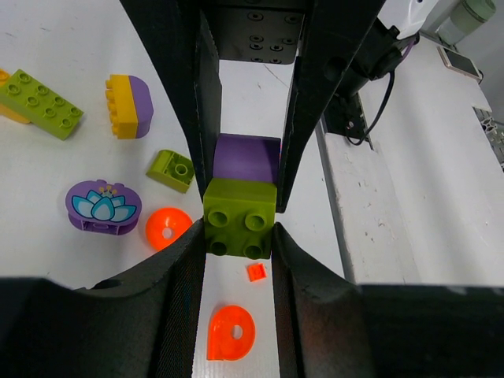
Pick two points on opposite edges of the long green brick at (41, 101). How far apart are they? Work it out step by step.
Real span ≈ 3.5 cm
Endpoints: (29, 120), (49, 89)
Apparent span = sqrt((49 - 29)^2 + (120 - 89)^2) = 37 px
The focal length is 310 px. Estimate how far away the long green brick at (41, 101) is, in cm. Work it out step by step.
Depth = focal length * real span / apparent span = 310 * 3.5 / 37 = 29.3 cm
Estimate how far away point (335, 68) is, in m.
0.104
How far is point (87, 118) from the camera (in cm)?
33.2
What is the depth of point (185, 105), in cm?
11.9
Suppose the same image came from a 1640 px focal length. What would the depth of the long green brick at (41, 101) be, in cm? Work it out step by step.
Depth = focal length * real span / apparent span = 1640 * 3.5 / 37 = 155.1 cm
